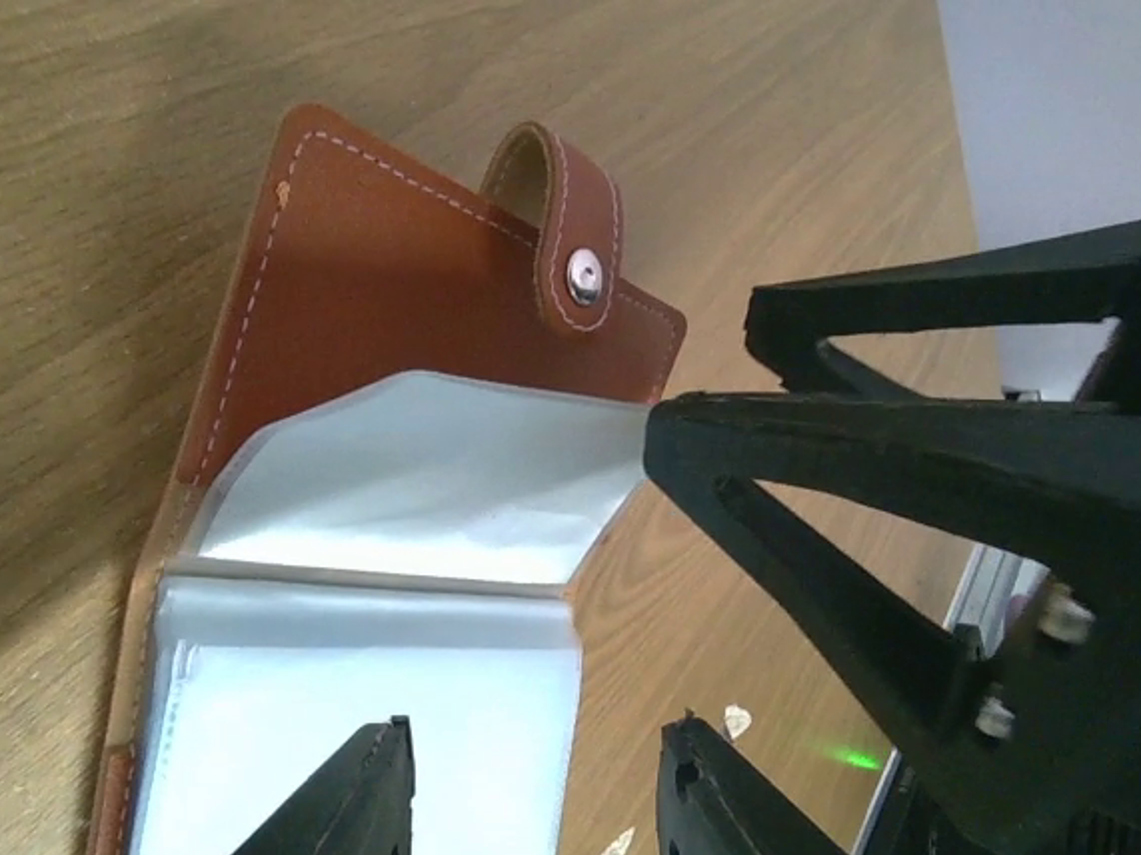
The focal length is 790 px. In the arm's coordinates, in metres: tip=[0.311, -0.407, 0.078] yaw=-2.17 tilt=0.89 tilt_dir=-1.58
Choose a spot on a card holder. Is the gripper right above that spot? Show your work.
Card holder: pixel (408, 454)
Spot straight below the gripper: (311, 695)
Offset right in the picture ≈ 0.008 m
Offset up in the picture ≈ 0.039 m
Picture right, in the arm's axes = (cos(yaw), sin(yaw)) = (cos(-2.17), sin(-2.17)) = (-0.564, -0.826)
Picture up, in the arm's axes = (-sin(yaw), cos(yaw)) = (0.826, -0.564)
Move = offset right · picture right + offset up · picture up = 0.008 · (-0.564, -0.826) + 0.039 · (0.826, -0.564) = (0.028, -0.029) m
Target = tip + move = (0.311, -0.407) + (0.028, -0.029) = (0.339, -0.436) m
Distance to move = √(0.028² + (-0.029)²) = 0.040 m
Lined up (within 0.02 m)? 0.040 ≥ 0.02, so no
